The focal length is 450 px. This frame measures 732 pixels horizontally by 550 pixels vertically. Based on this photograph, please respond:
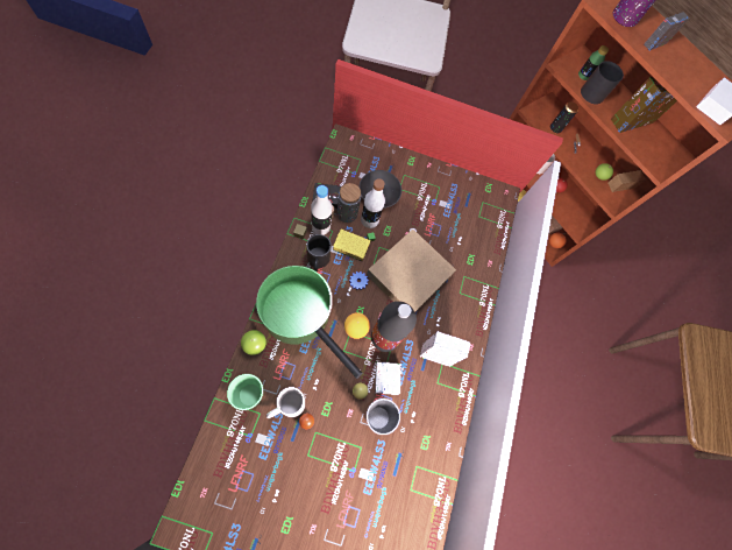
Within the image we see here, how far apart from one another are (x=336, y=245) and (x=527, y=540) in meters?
1.369

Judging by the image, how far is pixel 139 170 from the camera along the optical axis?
2.090 meters

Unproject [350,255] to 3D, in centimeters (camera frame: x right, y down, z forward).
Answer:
(-4.7, -6.1, 139.9)

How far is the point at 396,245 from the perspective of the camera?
138.4 cm

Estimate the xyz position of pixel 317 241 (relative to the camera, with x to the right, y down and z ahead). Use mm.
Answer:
(-147, -101, 1362)

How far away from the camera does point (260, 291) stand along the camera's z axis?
123.6 cm

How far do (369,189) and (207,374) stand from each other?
993 mm

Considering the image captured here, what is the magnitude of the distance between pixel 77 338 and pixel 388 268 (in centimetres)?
131.7

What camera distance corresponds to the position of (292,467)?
120.5 centimetres

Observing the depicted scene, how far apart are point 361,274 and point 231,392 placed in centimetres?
49.0

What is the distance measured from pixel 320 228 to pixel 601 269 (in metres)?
1.527

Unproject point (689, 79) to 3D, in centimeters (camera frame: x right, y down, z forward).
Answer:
(95.2, -57.3, 126.2)

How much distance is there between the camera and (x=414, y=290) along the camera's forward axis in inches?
52.83

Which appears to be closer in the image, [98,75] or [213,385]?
[213,385]

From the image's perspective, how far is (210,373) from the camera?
1.838 m

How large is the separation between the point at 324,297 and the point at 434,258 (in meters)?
0.358

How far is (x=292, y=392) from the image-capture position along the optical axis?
1.261m

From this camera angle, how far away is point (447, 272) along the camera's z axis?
1.372 metres

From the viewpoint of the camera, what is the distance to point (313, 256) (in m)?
1.305
